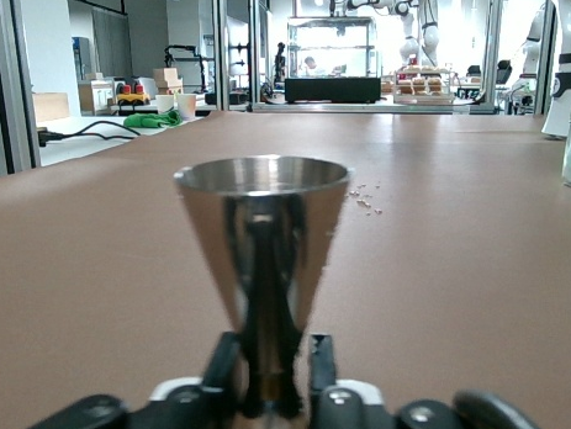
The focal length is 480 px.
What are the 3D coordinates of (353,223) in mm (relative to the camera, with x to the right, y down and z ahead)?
(67, 9, 471)

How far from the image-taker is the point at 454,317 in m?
0.289

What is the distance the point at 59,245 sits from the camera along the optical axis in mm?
421

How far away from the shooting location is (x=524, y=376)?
0.231m

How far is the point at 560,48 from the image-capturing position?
1029 mm

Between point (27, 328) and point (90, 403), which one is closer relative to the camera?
point (90, 403)

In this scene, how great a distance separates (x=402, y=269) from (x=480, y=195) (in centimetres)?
26.6

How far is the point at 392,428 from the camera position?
0.115 metres

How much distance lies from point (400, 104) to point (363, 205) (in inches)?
80.80

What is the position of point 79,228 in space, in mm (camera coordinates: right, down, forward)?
(-197, 13, 466)

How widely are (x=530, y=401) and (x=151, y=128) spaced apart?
4.509 ft

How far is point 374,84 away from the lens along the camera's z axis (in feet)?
7.740

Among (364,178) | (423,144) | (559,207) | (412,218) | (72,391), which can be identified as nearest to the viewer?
(72,391)

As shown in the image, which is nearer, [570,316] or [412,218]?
[570,316]

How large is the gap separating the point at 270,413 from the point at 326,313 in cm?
16.3

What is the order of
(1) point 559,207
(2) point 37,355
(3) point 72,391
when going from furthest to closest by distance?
(1) point 559,207 → (2) point 37,355 → (3) point 72,391

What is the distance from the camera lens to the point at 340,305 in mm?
309

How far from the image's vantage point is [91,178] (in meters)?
0.673

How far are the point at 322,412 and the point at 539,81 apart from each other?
6.045 feet

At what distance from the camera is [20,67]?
61.1cm

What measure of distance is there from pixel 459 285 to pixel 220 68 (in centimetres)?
155.4

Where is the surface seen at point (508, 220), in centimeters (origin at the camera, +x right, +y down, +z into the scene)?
(22.8, 0.6, 47.7)

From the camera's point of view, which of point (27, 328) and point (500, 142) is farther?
point (500, 142)
